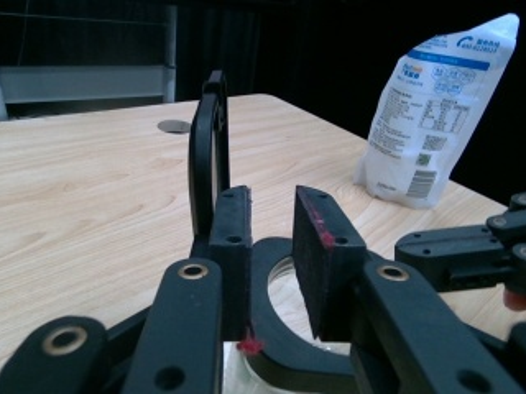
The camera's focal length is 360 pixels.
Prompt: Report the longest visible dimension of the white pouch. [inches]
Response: 6.9 inches

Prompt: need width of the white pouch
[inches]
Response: 3.6 inches

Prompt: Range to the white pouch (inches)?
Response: 12.7 inches

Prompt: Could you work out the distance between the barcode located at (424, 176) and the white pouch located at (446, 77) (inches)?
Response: 3.9 inches

